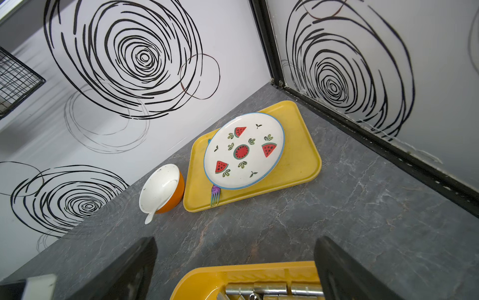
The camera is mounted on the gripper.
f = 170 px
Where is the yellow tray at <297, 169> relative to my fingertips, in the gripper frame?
Shift 11.8 cm right, 8.8 cm down and 21.1 cm forward.
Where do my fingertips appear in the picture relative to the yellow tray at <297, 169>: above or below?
The fingertips appear below the yellow tray at <297, 169> in the picture.
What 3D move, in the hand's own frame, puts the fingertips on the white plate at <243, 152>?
Measured from the fingertips in the gripper frame, the white plate at <243, 152> lies 1.9 cm right, 9.6 cm down and 29.1 cm forward.
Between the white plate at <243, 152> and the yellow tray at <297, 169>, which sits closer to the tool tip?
Looks like the yellow tray.
